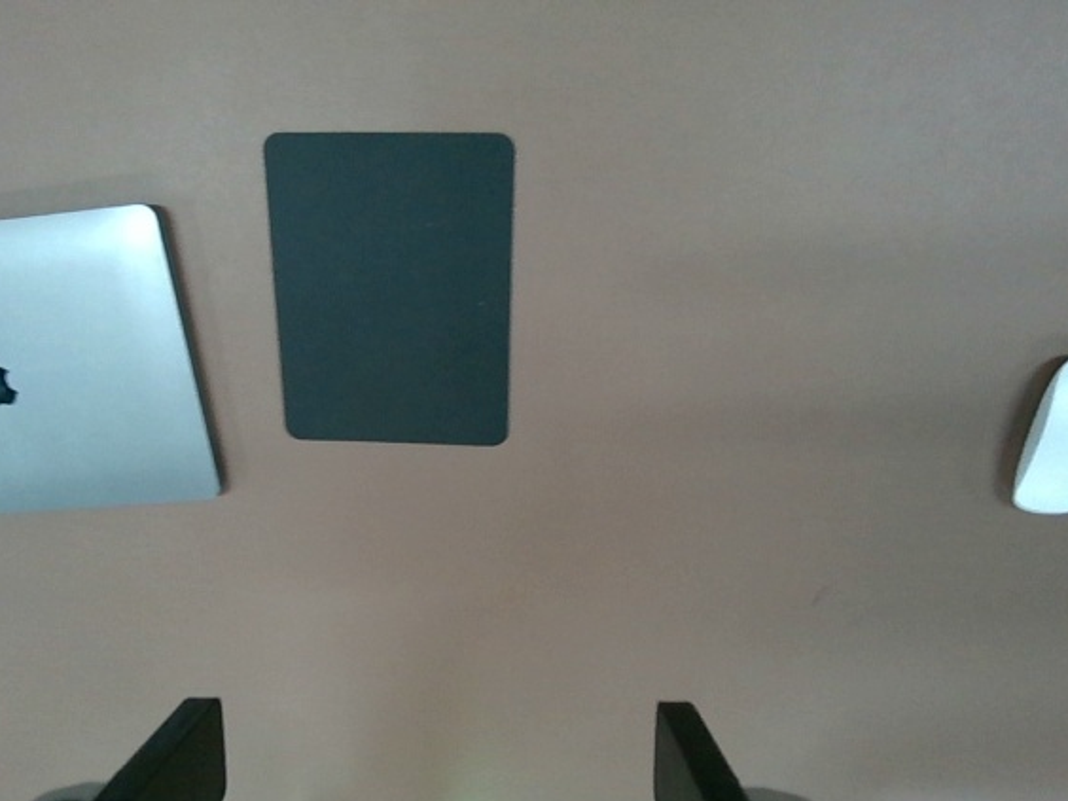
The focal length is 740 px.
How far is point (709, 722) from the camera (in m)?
0.606
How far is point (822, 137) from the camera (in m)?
0.454
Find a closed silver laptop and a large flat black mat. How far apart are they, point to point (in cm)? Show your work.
Closed silver laptop: pixel (35, 362), depth ≈ 52.5 cm
Large flat black mat: pixel (394, 284), depth ≈ 49.9 cm
Gap across the image ≈ 26.8 cm
Depth gap = 52.5 - 49.9 = 2.6 cm
Straight-line distance = √(gap across the image² + depth gap²) = √(26.8² + 2.6²) = 26.9 cm
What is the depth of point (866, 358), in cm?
49.8
